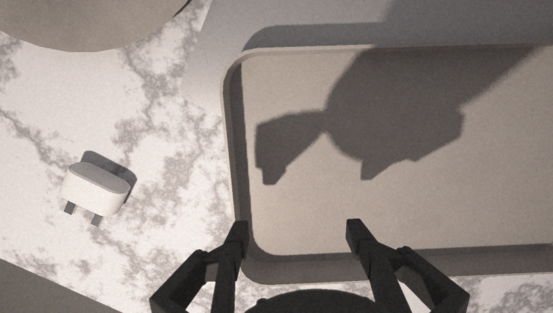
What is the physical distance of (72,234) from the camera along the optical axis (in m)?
0.21

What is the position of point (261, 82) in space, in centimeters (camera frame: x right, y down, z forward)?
(-1.1, -5.4, 17.5)

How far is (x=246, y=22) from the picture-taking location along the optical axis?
0.542 feet

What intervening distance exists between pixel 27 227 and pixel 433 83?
359 millimetres

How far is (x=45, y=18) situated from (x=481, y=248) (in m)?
0.39

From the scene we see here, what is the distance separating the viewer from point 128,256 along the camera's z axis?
222 mm

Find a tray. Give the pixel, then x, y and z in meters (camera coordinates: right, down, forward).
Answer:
(392,156), at (0.095, 0.000, 0.195)

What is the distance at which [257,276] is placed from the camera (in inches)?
8.10

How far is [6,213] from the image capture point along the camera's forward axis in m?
0.21

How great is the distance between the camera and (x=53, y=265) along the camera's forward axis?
22.3 centimetres

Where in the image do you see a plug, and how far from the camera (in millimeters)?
(93, 191), 179 millimeters

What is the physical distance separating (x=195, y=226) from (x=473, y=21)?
270mm

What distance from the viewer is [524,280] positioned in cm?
24.4

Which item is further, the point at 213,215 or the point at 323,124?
the point at 213,215

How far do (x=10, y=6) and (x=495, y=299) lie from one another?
479 mm

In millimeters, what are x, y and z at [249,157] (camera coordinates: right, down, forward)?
(-22, 1, 192)

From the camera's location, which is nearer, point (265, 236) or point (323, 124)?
point (323, 124)

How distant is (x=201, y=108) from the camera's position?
18.3cm

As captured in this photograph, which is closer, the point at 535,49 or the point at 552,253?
the point at 535,49
